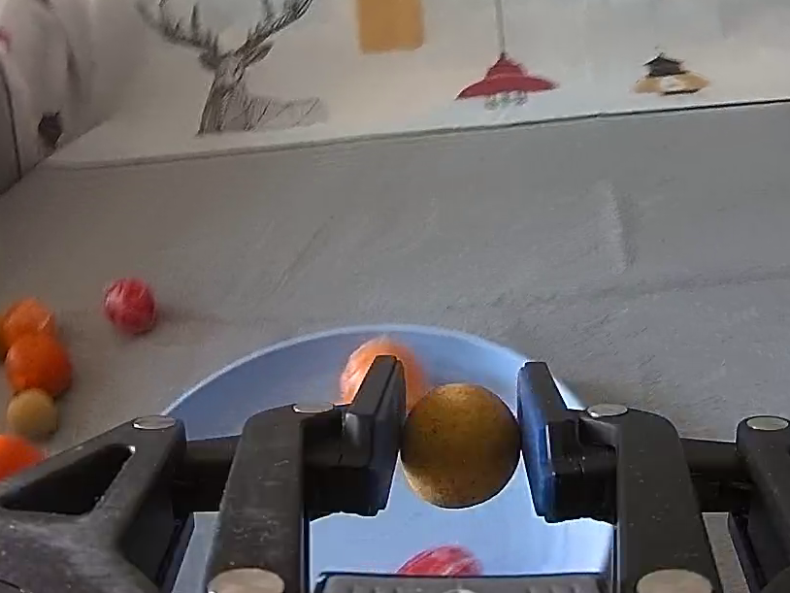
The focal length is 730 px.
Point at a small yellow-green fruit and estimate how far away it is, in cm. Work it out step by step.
Location: (460, 429)
Opposite edges: (460, 383), (460, 507)
Size in the image = 507 − 383 = 124 px
Real size ≈ 2.2 cm
Depth = focal length × real size ÷ size in the image = 730 × 2.2 ÷ 124 = 13.0 cm
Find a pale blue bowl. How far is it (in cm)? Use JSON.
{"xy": [514, 543], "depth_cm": 24.8}
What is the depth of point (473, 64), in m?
0.623
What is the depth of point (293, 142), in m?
0.577
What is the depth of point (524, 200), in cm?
45.7
